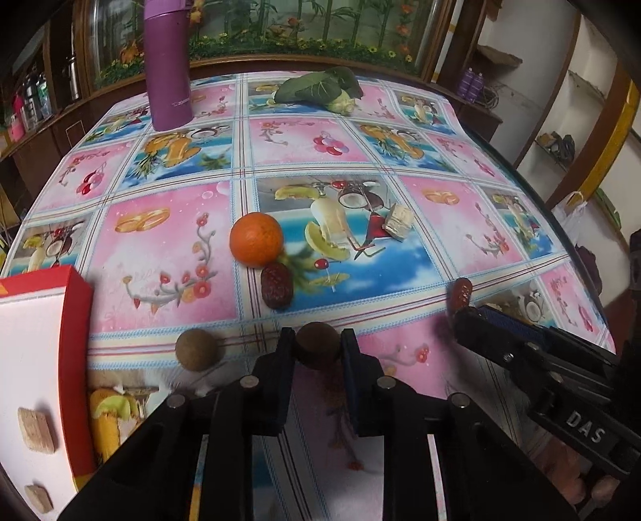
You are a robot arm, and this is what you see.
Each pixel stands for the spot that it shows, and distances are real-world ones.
Distance between point (442, 276) and point (286, 140) please
Round it. Reply in plain English.
Answer: The estimated distance from point (286, 140) to point (442, 276) is 22 centimetres.
Which of point (249, 388) and point (117, 359) is at the greater distance from the camera? Reply in plain English.
Answer: Comparing point (117, 359) and point (249, 388), the more distant object is point (117, 359).
Could you estimate how far point (398, 374) is from the camera? Round it. Reply in plain English.
Answer: From the lens, point (398, 374) is about 13 centimetres away.
What's the depth to point (203, 85)? Round it. Reply in plain English.
Answer: The distance from the camera to point (203, 85) comes out to 32 centimetres.
what depth is point (463, 320) at
Round it. Reply in plain English.
Answer: The estimated depth of point (463, 320) from the camera is 12 centimetres.
I need to know which of point (286, 140) and point (442, 276) is farther from the camera. Reply in plain English.
Answer: Given point (286, 140) and point (442, 276), the farther one from the lens is point (286, 140).
